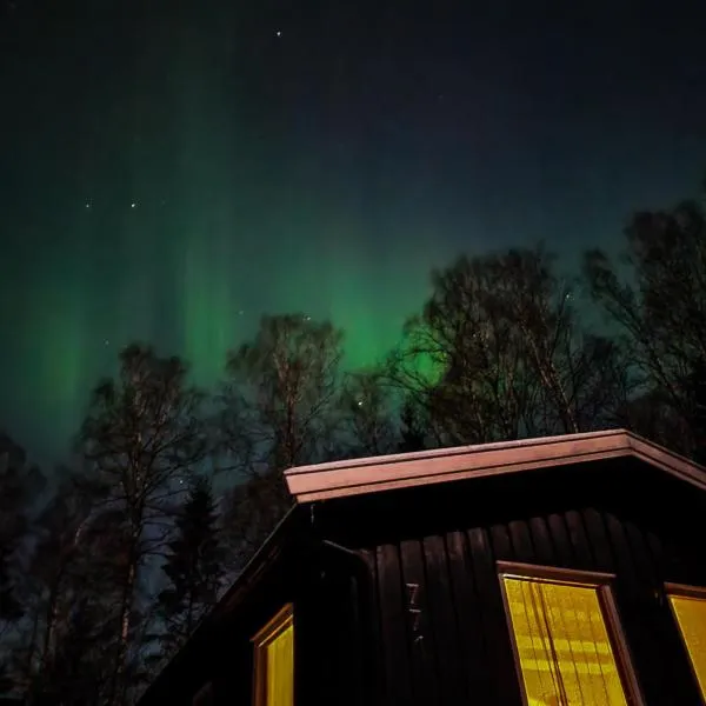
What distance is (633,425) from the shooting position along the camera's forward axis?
60.3 ft

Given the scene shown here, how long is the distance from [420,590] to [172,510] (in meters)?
15.7

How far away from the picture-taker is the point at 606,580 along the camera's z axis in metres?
6.04

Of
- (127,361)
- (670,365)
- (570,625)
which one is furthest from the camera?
(127,361)

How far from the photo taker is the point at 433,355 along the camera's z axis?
61.0 ft

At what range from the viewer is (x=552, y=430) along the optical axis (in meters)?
17.3

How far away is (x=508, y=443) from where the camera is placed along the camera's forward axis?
587 centimetres

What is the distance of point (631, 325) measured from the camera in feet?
58.8

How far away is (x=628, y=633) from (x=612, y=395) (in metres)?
13.4

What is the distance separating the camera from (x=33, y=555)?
22047mm

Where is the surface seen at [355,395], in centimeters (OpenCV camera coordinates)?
(10, 146, 2102)

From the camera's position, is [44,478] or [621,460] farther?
[44,478]

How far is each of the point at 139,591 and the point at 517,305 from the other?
16002mm

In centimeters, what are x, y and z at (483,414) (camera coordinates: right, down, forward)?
(377, 179, 1789)

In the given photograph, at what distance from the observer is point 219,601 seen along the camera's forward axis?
695 centimetres

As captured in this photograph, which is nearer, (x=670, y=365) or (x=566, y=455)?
(x=566, y=455)

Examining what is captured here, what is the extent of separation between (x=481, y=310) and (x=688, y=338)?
5.75 meters

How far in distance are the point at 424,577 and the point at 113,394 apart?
1743 cm

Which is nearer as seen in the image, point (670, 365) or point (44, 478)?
point (670, 365)

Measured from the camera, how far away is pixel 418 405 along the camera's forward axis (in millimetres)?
19547

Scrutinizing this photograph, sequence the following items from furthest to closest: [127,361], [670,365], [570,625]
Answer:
[127,361], [670,365], [570,625]

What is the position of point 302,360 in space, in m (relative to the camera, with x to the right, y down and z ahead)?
(-1.65, 0.25, 20.30)

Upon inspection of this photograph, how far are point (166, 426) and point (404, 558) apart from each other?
16.3 m
